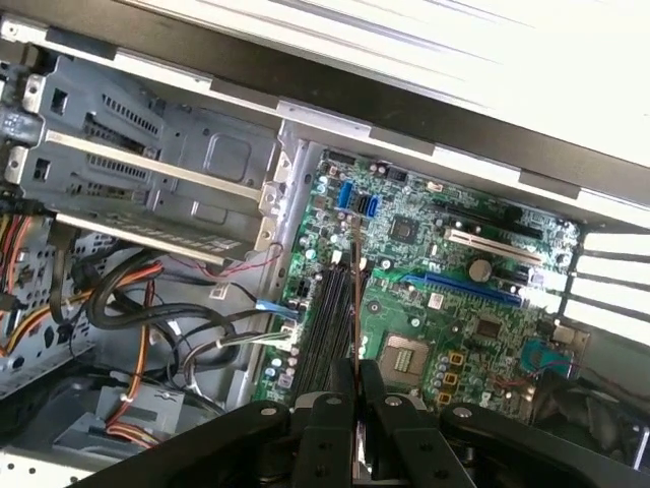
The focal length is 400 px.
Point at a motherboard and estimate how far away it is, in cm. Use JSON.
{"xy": [463, 266], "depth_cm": 35.1}
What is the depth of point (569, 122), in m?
0.357
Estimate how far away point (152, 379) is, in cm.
29.4
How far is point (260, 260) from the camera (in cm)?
34.8
